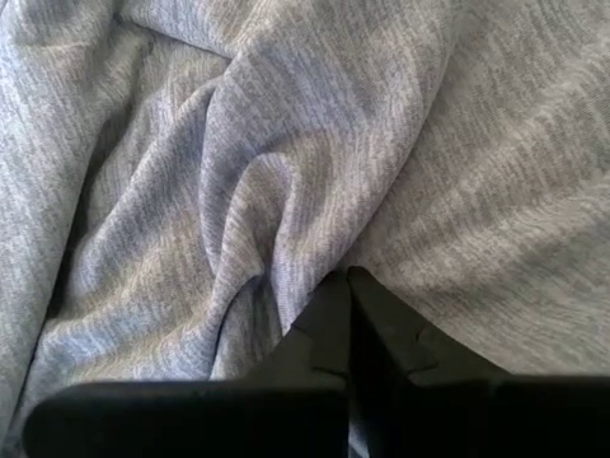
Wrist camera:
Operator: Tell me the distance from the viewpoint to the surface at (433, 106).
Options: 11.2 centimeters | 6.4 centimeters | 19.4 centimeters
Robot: 11.2 centimeters
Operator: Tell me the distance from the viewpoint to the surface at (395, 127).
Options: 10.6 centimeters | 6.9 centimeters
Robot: 10.6 centimeters
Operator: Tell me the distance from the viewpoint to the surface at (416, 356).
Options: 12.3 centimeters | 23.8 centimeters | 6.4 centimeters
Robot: 6.4 centimeters
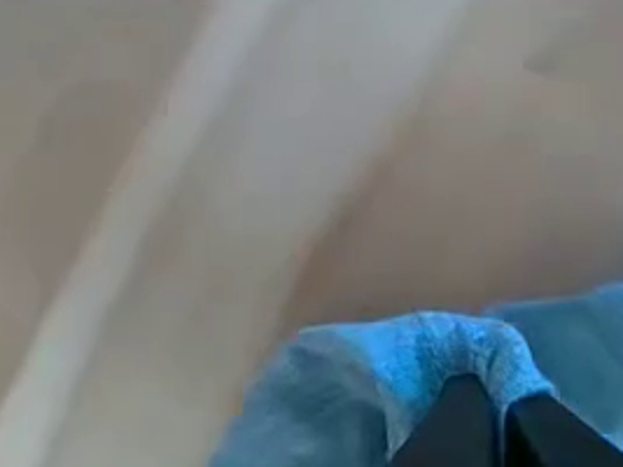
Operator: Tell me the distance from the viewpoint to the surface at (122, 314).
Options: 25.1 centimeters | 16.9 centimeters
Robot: 16.9 centimeters
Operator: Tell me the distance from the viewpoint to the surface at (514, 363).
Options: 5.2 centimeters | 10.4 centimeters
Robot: 10.4 centimeters
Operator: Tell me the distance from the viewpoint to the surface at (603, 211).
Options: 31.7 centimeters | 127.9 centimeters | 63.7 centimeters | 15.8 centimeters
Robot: 15.8 centimeters
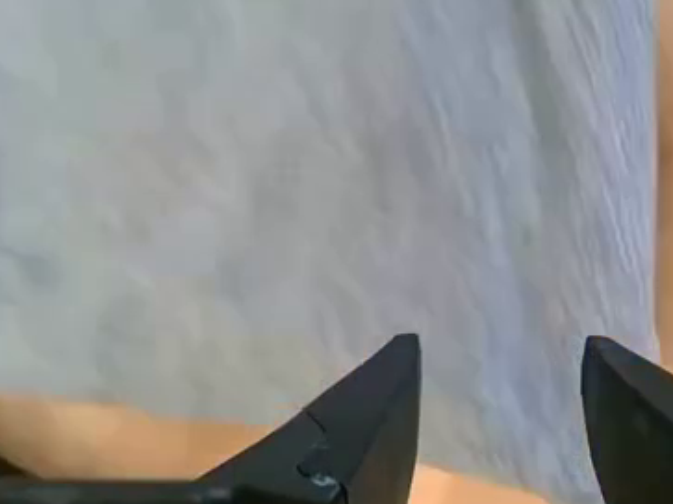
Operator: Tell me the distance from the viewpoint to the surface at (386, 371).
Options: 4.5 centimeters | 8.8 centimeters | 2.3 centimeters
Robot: 8.8 centimeters
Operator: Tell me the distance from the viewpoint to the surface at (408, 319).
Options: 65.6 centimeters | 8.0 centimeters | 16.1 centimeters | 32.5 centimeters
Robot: 16.1 centimeters
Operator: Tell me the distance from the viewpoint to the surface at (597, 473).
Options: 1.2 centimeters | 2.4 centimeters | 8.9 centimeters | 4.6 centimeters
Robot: 8.9 centimeters
